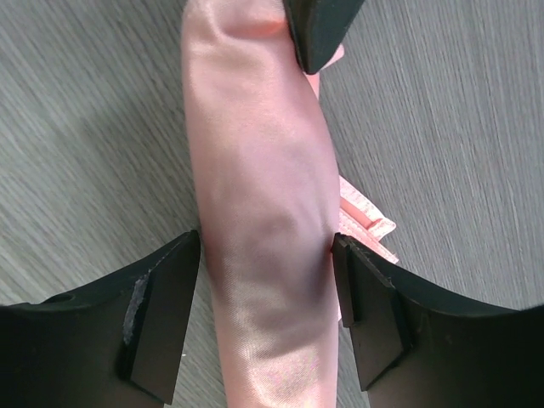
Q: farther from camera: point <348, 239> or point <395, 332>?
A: point <348, 239>
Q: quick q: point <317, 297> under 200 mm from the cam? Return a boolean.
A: true
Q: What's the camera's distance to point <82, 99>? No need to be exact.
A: 125 mm
